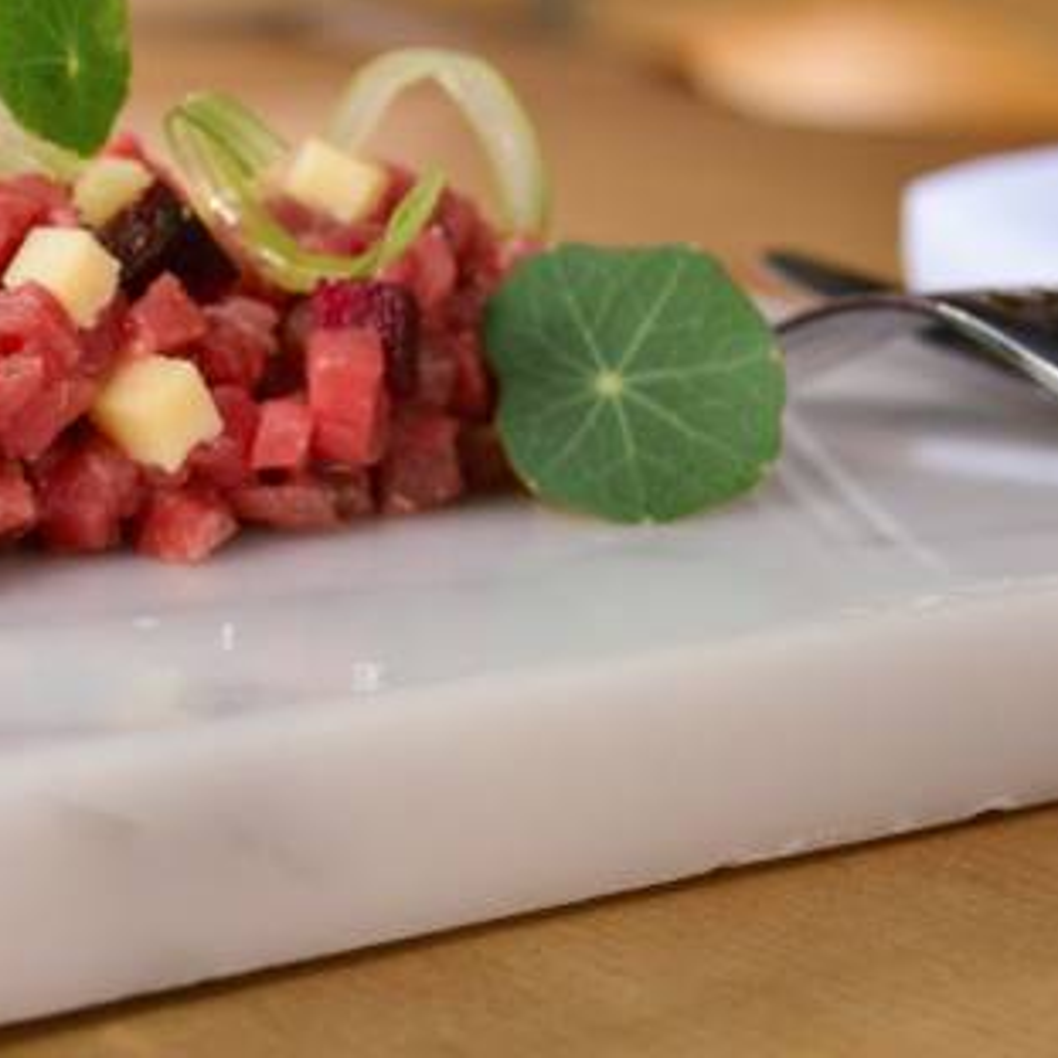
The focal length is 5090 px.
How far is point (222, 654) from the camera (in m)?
0.548
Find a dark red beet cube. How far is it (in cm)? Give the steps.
Pixel: (168, 246)
Edges: (110, 219), (229, 284)
Span in the image = √((229 - 110)² + (284 - 219)²) = 136 px
Real span ≈ 1.6 cm
Distance from the camera = focal length × real span / span in the image = 5090 × 1.6 / 136 = 59.9 cm
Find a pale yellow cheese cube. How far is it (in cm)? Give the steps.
Pixel: (158, 409)
Edges: (96, 396), (222, 426)
Span in the image = √((222 - 96)² + (426 - 396)²) = 130 px
Real span ≈ 1.5 cm
Distance from the camera = focal length × real span / span in the image = 5090 × 1.5 / 130 = 58.7 cm
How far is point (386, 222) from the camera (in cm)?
63.8
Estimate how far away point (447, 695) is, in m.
0.533
